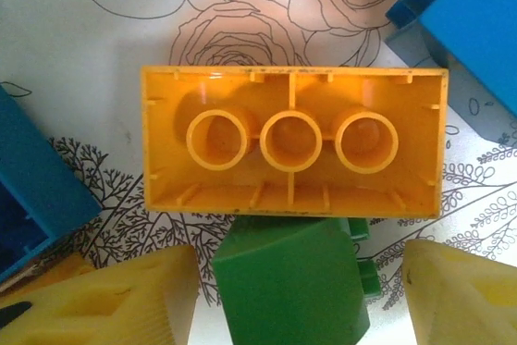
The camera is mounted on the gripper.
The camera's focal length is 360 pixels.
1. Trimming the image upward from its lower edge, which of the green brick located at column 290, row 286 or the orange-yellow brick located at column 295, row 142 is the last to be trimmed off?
the orange-yellow brick
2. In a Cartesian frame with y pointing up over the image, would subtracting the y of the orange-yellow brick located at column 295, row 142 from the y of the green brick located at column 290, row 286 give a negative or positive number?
negative
